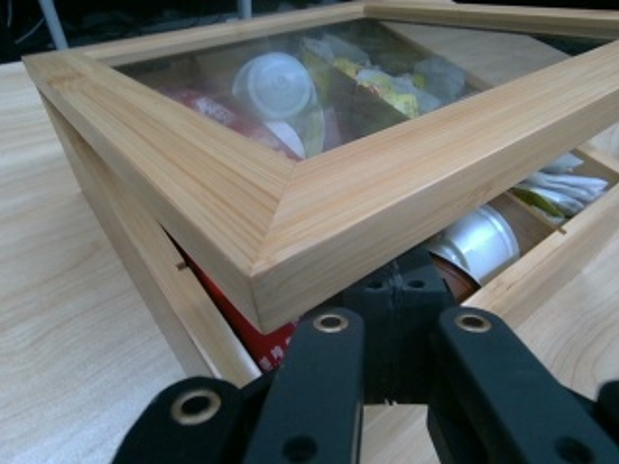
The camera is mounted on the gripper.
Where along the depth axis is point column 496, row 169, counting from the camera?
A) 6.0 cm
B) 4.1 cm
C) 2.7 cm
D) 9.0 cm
D)
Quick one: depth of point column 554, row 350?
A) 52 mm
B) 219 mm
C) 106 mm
B)
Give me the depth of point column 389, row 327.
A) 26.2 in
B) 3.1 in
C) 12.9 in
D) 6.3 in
B)
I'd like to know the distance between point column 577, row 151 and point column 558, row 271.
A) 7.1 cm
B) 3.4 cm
A)
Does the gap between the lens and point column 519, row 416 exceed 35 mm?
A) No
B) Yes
B)
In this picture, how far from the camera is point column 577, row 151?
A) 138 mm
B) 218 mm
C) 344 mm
B)
